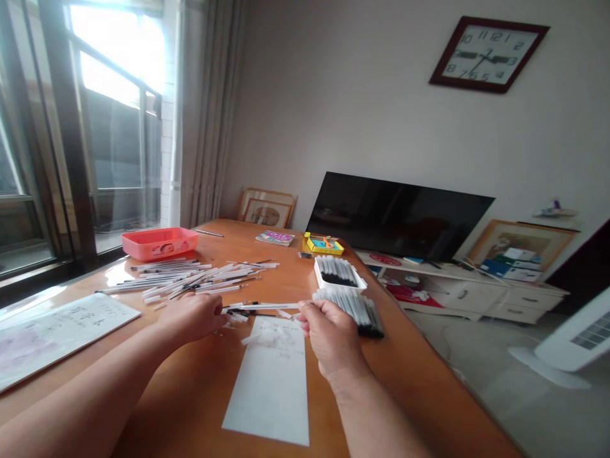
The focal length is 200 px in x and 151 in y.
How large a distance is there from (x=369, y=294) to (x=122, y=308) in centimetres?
61.9

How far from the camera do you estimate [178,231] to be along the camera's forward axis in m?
0.69

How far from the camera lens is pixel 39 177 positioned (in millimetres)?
605

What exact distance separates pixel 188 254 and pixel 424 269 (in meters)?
1.88

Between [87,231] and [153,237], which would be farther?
[87,231]

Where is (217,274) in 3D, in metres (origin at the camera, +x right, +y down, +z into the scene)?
(-0.247, 0.171, 0.531)

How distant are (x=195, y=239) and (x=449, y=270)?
2.09 meters

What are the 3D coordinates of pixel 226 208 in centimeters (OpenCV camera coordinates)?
(-68.8, -23.8, 166.7)

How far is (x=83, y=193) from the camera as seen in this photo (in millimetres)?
660

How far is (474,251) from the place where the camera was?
7.508ft

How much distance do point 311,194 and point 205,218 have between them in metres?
0.87

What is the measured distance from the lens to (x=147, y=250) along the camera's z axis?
1.684 feet

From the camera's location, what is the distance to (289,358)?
12.97 inches

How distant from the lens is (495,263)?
2360 millimetres

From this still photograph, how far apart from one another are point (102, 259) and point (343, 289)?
1.11 m

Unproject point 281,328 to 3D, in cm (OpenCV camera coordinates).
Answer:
(-4.8, 26.4, 39.0)

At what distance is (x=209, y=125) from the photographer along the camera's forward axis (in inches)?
41.28

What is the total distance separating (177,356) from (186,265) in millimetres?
332

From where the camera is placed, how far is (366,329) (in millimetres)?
420
